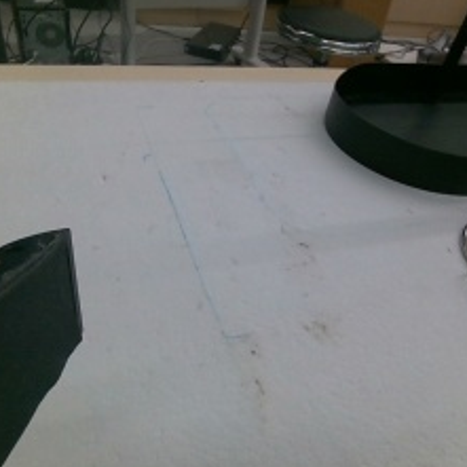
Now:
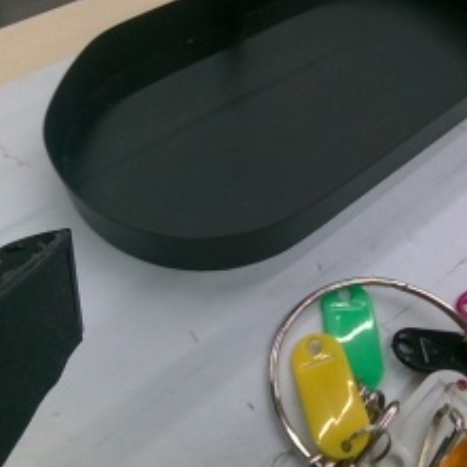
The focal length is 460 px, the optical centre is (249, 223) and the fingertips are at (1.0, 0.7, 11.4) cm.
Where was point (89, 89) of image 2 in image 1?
[345, 95]
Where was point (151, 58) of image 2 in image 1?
[378, 93]
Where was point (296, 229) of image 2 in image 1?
out of view
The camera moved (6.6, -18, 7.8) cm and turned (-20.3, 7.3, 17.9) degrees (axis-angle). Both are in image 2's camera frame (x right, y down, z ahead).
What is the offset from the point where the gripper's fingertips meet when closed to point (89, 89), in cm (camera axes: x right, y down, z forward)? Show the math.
In image 1: (345, 95)
Lens distortion: small
Corrected for the turn = (345, 95) rotated by (20.3, -7.3, -17.9) degrees = (218, -123)
Parallax in y = -123 - 89 = -212 px
Pixels from centre = -123 - 223 = -346 px
Depth = (focal length × move down - pixels from centre × move ahead) / parallax = (460 × (-18) - (-346) × 7.8) / (-212) = (-8280 - (-2698.8)) / (-212) = -5581.2 / (-212) = 26.3 cm
Right of the camera = (x - centre x) × depth / focal length = (89 - 249) × 26.3 / 460 = -9.1 cm
Down from the camera = (y - centre y) × depth / focal length = (89 - 223) × 26.3 / 460 = -7.7 cm
Offset = (right, down, depth) - fingertips = (-9.1, -7.7, 26.3) - (1.0, 0.7, 11.4) = (-10.1, -8.4, 14.9) cm
Between the fingers? no
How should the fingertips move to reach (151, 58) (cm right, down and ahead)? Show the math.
In image 1: (378, 93)
Lens distortion: small
Corrected for the turn = (378, 93) rotated by (20.3, -7.3, -17.9) degrees = (254, -137)
Parallax in y = -137 - 58 = -195 px
Pixels from centre = -137 - 223 = -360 px
Depth = (focal length × move down - pixels from centre × move ahead) / parallax = (460 × (-18) - (-360) × 7.8) / (-195) = (-8280 - (-2808)) / (-195) = -5472 / (-195) = 28.1 cm
Right of the camera = (x - centre x) × depth / focal length = (151 - 249) × 28.1 / 460 = -6.0 cm
Down from the camera = (y - centre y) × depth / focal length = (58 - 223) × 28.1 / 460 = -10.1 cm
Offset = (right, down, depth) - fingertips = (-6.0, -10.1, 28.1) - (1.0, 0.7, 11.4) = (-7.0, -10.8, 16.7) cm
Between the fingers? no
